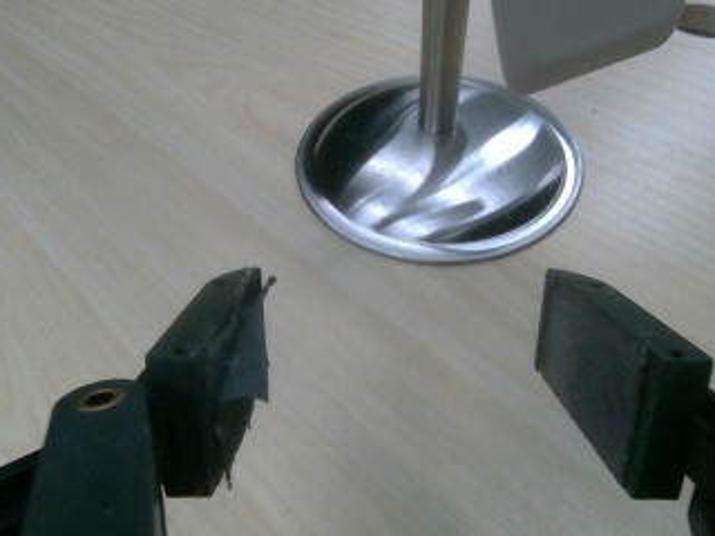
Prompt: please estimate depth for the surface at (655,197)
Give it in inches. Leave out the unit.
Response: 9.3

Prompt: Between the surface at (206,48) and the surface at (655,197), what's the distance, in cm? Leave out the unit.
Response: 29.7

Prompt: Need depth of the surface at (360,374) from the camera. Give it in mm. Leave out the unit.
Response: 188

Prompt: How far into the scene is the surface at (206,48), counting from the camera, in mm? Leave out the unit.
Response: 340

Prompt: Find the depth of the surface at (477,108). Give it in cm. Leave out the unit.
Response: 27.0

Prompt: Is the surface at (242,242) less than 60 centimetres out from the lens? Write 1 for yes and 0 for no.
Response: 1

